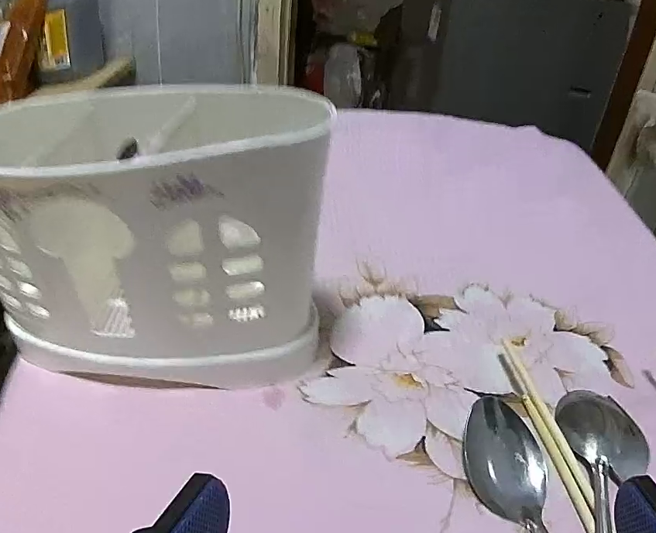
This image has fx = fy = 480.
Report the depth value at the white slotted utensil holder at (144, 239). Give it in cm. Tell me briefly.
About 17.1 centimeters.
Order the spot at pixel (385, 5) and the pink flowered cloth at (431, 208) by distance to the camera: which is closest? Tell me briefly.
The nearer one is the pink flowered cloth at (431, 208).
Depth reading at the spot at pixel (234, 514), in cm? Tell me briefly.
I'd estimate 17.9 centimeters.
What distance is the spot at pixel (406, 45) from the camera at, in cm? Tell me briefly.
Around 135.8 centimeters.
